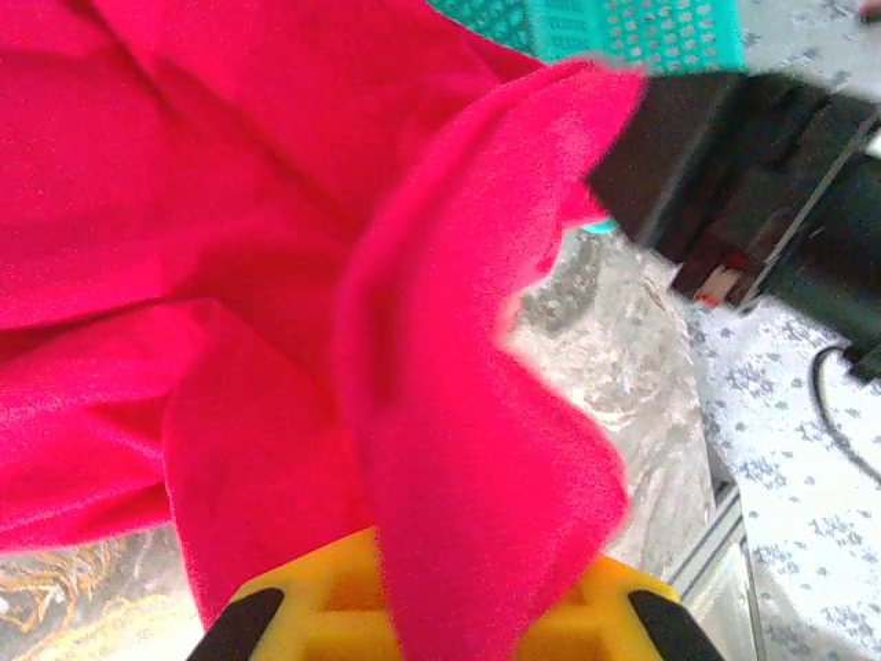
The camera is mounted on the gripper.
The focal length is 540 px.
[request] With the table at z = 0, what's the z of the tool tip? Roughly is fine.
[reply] about 8 in
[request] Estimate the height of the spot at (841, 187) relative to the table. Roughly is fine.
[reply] about 9 in
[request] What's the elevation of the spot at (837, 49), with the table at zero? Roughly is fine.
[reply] about 6 in
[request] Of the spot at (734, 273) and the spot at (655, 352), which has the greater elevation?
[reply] the spot at (734, 273)
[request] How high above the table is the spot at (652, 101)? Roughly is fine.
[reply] about 7 in
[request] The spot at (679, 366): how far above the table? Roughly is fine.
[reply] about 0 in
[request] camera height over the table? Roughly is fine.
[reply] about 11 in
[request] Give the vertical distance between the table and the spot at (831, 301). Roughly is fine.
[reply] about 9 in
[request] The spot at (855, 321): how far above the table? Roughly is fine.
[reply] about 9 in
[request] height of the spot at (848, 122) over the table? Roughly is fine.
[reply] about 9 in
